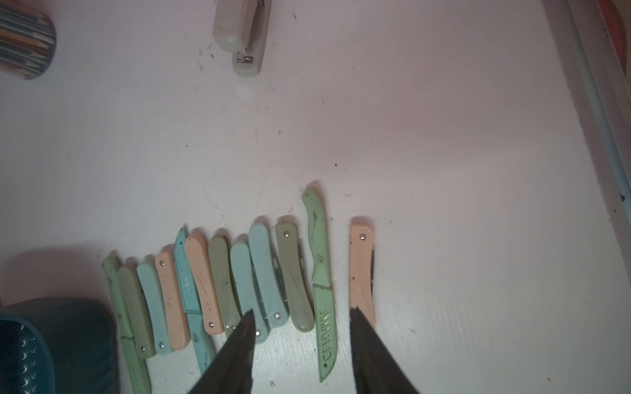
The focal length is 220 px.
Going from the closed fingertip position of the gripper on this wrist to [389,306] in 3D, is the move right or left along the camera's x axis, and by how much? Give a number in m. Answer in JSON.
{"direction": "right", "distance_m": 0.077}

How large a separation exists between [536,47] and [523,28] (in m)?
0.020

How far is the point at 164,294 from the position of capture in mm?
239

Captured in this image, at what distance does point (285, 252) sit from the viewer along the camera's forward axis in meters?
0.219

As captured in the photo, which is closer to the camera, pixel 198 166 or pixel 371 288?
pixel 371 288

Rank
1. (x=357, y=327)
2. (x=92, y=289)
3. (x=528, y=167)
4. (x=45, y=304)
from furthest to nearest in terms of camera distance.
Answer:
(x=92, y=289)
(x=45, y=304)
(x=528, y=167)
(x=357, y=327)

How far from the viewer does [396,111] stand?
21.3cm

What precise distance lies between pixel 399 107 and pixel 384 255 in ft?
0.436

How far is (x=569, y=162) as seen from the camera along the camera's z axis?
0.610 feet

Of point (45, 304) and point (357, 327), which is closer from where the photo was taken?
point (357, 327)

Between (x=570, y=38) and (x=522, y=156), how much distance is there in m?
0.107

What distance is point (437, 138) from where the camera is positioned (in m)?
0.205

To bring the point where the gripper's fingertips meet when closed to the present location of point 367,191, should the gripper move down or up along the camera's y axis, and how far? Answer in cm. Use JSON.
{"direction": "up", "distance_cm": 5.5}

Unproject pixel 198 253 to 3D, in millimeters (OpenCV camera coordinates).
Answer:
(-114, 55, 233)

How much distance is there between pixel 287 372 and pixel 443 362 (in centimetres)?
14.9

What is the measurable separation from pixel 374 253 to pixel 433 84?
0.159 m

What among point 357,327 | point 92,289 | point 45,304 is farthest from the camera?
point 92,289

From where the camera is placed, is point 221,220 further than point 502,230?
Yes

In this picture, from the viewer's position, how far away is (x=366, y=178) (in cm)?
21.5

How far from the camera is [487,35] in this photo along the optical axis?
20.5cm

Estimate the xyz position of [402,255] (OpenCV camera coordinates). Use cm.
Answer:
(8.9, 5.1, 20.8)

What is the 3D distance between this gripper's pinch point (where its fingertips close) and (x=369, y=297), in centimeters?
12.6

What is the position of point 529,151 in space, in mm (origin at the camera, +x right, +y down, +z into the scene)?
(193, -37, 192)

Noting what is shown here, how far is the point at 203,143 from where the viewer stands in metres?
0.248

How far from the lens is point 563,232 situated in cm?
18.6

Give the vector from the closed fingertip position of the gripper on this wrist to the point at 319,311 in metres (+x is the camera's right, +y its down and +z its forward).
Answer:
(0.011, 0.053, 0.121)

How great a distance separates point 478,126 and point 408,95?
6.7 centimetres
